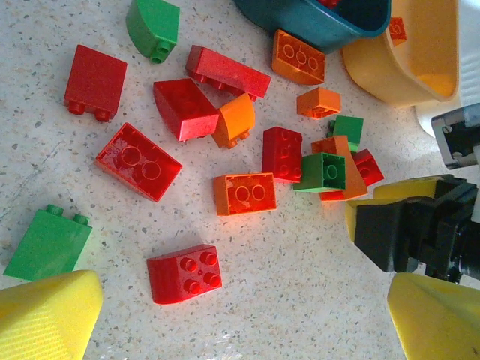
Query: Of the two objects the glossy red brick near (185, 274) and the orange brick near (297, 61), which is at the smaller distance from the gripper's fingertips?
Result: The glossy red brick.
Query: To put the orange brick near (297, 61) where the red lego near (130, 157) is, should it go right or left in the photo?
Result: Left.
Query: quick one: in the image, would the red lego near (130, 157) go down or up to get to the orange brick near (297, 61)?
Result: Up.
Query: Along the camera's depth axis, is the red lego near (130, 157) closer or farther than the orange brick near (297, 61)?
Result: Closer.
